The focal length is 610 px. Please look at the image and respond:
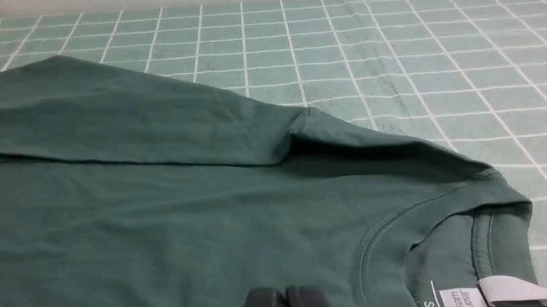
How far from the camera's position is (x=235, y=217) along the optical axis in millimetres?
390

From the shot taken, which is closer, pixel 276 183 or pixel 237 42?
pixel 276 183

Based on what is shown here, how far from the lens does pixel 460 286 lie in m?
0.327

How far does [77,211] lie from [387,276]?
0.206 metres

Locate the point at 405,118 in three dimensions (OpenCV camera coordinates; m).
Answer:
(0.105, -0.028, 0.490)

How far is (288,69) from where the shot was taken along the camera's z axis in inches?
23.02

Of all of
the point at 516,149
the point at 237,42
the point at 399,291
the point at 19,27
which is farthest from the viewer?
the point at 19,27

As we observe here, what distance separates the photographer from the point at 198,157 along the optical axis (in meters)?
0.452

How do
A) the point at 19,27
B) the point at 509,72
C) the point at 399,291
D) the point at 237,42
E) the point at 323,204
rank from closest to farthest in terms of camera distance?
the point at 399,291 → the point at 323,204 → the point at 509,72 → the point at 237,42 → the point at 19,27

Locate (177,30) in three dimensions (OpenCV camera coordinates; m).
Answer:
(-0.109, -0.139, 0.696)

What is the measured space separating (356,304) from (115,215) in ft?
0.560

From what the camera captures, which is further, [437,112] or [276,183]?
[437,112]

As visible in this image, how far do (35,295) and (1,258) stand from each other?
0.146 ft

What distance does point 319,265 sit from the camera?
34.8 centimetres

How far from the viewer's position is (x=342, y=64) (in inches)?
23.22

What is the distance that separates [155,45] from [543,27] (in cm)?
40.3

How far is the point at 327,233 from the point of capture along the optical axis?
1.221 feet

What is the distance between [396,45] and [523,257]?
1.058 feet

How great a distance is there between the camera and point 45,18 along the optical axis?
2.467 feet

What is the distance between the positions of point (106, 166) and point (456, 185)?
0.812ft

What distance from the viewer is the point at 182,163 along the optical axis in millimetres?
448

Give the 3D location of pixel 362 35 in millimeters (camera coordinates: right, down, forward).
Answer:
(93, -125, 649)

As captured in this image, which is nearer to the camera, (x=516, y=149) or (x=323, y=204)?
(x=323, y=204)
